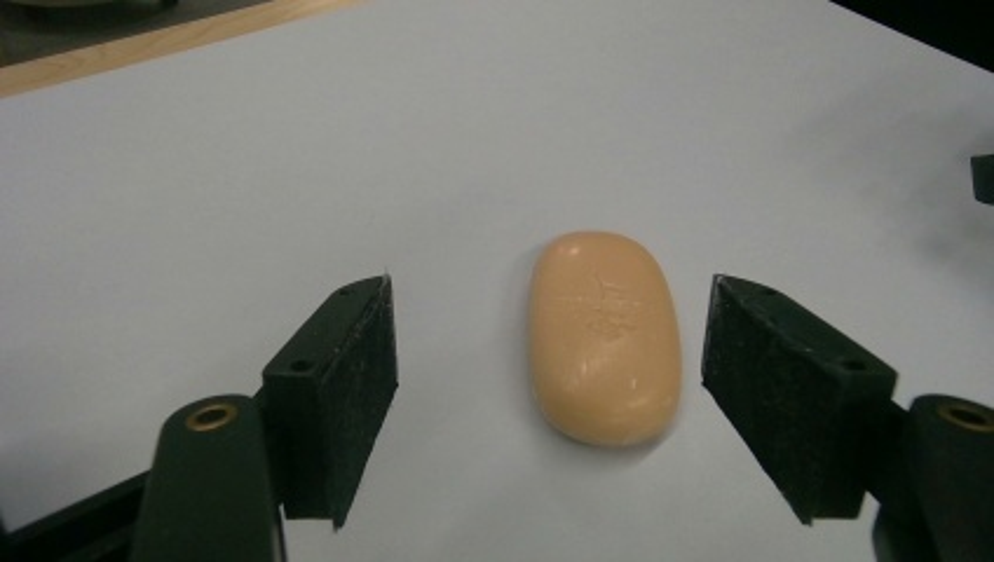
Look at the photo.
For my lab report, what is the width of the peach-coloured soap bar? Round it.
Around 2 inches.

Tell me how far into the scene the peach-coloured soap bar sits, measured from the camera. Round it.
Around 7 inches.

